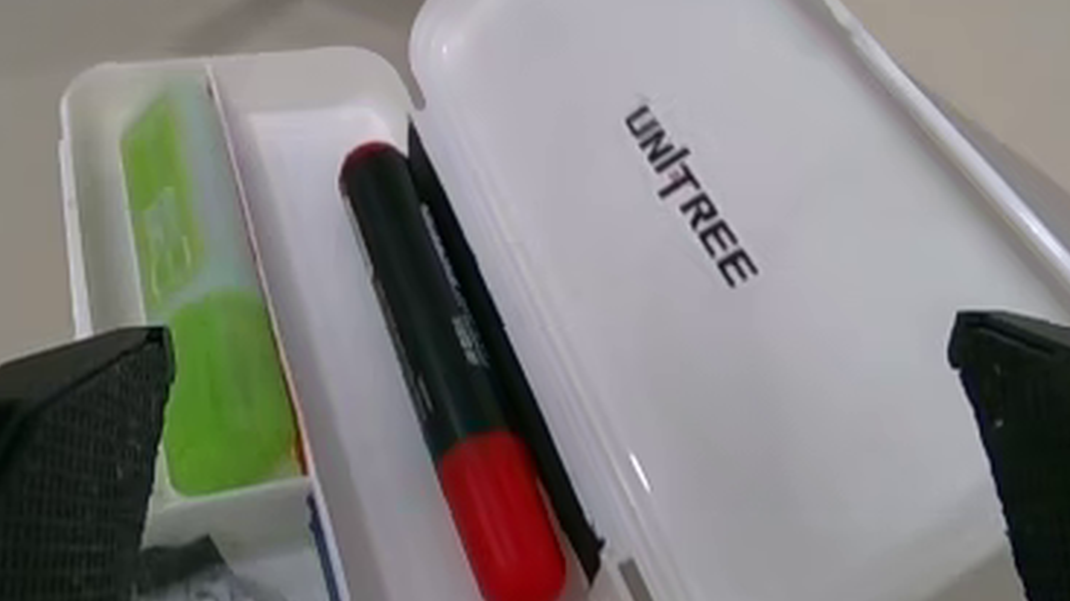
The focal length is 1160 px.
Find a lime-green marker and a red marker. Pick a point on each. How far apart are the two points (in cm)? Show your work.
Lime-green marker: pixel (228, 412), depth ≈ 22.3 cm
Red marker: pixel (485, 471), depth ≈ 22.3 cm
Offset across the image ≈ 5.1 cm
Depth offset = 22.3 - 22.3 = 0.0 cm
Distance = √(offset across the image² + depth offset²) = √(5.1² + 0.0²) = 5.1 cm
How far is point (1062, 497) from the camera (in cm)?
8.5
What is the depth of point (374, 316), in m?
0.273
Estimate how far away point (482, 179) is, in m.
0.284
